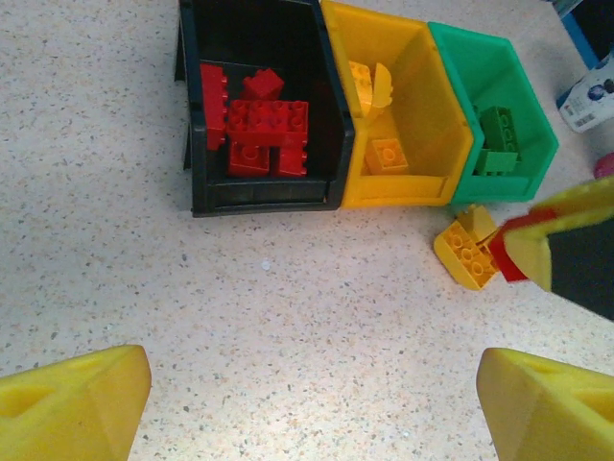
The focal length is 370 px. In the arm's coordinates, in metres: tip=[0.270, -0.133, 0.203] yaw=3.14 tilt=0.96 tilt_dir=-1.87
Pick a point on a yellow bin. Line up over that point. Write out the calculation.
Yellow bin: at (425, 117)
Spot straight below the gripper: (207, 385)
Gap right in the picture ≈ 0.178 m
Gap up in the picture ≈ 0.249 m
Picture right, in the arm's axes = (cos(yaw), sin(yaw)) = (cos(3.14), sin(3.14)) = (-1.000, 0.002)
Picture up, in the arm's axes = (-sin(yaw), cos(yaw)) = (-0.002, -1.000)
Move = gap right × picture right + gap up × picture up = 0.178 × (-1.000, 0.002) + 0.249 × (-0.002, -1.000) = (-0.178, -0.249) m
New position = tip + move = (0.270, -0.133) + (-0.178, -0.249) = (0.092, -0.382) m
Distance to move = √((-0.178)² + (-0.249)²) = 0.306 m
Lined up before moving (within 0.02 m)? 0.306 ≥ 0.02, so no
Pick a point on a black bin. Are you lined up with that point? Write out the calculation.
Black bin: at (242, 36)
Spot straight below the gripper: (207, 385)
Gap right in the picture ≈ -0.009 m, ignoring height (the point only appears right of the landing spot because of the viewpoint)
Gap up in the picture ≈ 0.290 m
Picture right, in the arm's axes = (cos(yaw), sin(yaw)) = (cos(3.14), sin(3.14)) = (-1.000, 0.002)
Picture up, in the arm's axes = (-sin(yaw), cos(yaw)) = (-0.002, -1.000)
Move = gap right × picture right + gap up × picture up = -0.009 × (-1.000, 0.002) + 0.290 × (-0.002, -1.000) = (0.008, -0.290) m
New position = tip + move = (0.270, -0.133) + (0.008, -0.290) = (0.278, -0.423) m
Distance to move = √(0.008² + (-0.290)²) = 0.290 m
Lined up (within 0.02 m)? 0.290 ≥ 0.02, so no
